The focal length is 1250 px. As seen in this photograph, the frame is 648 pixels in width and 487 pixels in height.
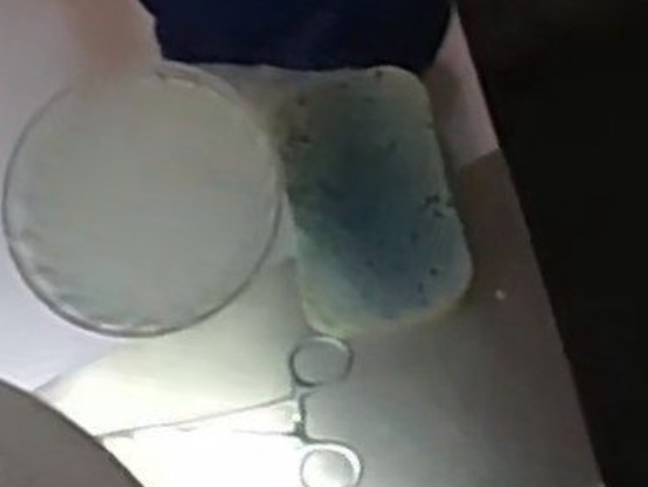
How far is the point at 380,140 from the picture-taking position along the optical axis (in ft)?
1.835

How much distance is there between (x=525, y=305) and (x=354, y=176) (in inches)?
3.89

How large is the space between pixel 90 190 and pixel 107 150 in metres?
0.020

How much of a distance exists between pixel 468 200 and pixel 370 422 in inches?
4.40

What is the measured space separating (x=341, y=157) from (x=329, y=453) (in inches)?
5.25

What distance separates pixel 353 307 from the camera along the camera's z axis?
21.46 inches

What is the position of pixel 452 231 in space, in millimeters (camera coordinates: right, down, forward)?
(57, -5, 551)

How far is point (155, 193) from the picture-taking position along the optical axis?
575mm

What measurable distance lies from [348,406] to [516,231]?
11.3cm

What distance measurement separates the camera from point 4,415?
1.069 ft

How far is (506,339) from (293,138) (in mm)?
134

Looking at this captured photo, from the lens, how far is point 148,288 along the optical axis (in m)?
0.566

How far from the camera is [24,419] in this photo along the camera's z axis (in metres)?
0.326

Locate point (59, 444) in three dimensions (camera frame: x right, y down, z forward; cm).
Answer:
(-6.7, 5.1, 32.1)

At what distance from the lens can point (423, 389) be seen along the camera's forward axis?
22.42 inches

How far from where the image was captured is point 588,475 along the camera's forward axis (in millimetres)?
558

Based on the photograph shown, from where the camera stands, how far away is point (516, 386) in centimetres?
56.5

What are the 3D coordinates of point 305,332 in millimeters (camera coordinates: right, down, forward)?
(-9, 41, 578)
